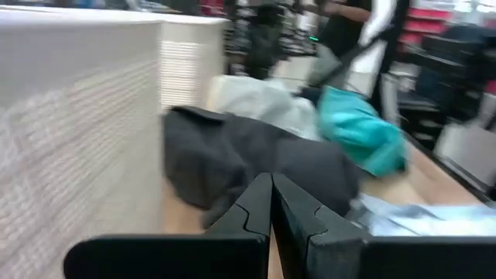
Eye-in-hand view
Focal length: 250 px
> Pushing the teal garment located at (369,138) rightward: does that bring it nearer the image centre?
No
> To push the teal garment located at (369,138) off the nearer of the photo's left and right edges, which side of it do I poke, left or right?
Left
